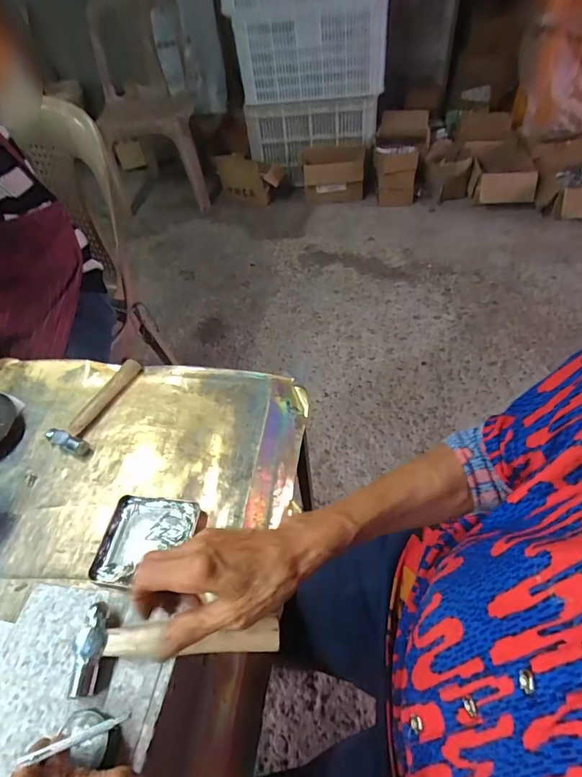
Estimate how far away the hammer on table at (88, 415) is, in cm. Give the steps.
Opposite edges: (53, 446), (142, 366)
Actual size across the view ≈ 16.3 cm
Size in the image = √((142 - 53)² + (446 - 366)²) = 120 px
Focal length ≈ 440 px
Distance from the camera = focal length × actual size / size in the image = 440 × 16.3 / 120 = 59.8 cm
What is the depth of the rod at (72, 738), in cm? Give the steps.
Opposite edges: (15, 764), (129, 715)
Actual size across the view ≈ 7.1 cm
Size in the image = √((129 - 15)² + (764 - 715)²) = 124 px
Distance from the camera = focal length × actual size / size in the image = 440 × 7.1 / 124 = 25.2 cm
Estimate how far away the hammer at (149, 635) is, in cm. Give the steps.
Opposite edges: (72, 670), (277, 620)
Actual size across the view ≈ 15.6 cm
Size in the image = √((277 - 72)² + (670 - 620)²) = 211 px
Distance from the camera = focal length × actual size / size in the image = 440 × 15.6 / 211 = 32.5 cm
